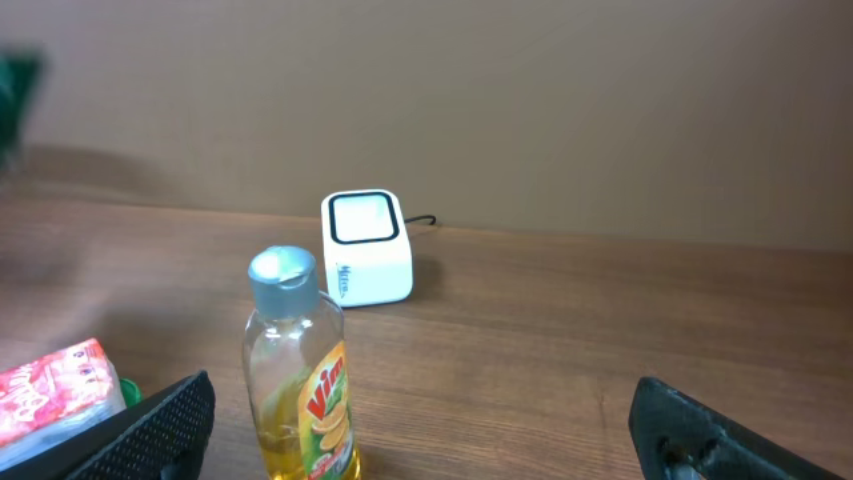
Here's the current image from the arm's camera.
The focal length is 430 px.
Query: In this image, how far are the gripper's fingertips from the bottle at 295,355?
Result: about 0.130 metres
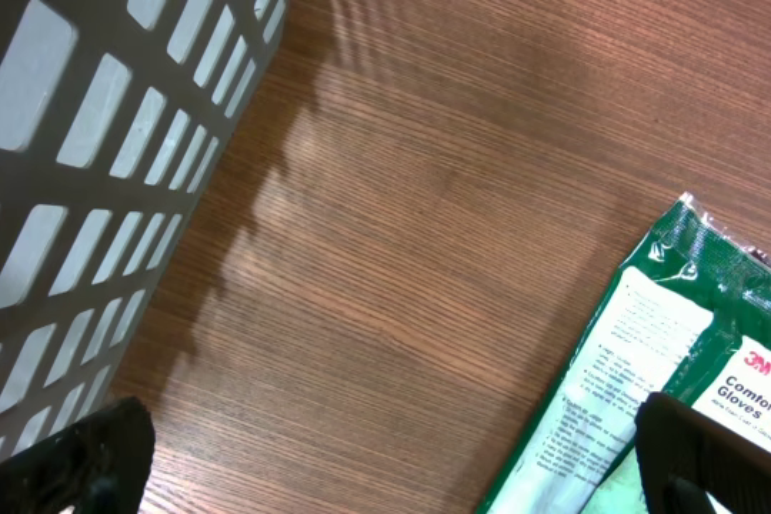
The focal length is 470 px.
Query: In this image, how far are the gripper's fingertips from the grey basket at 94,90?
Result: about 0.097 metres
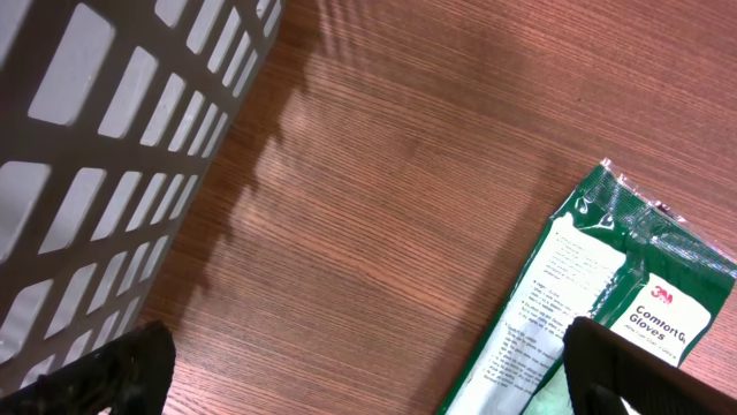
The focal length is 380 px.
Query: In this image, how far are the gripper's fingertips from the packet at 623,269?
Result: about 0.224 metres
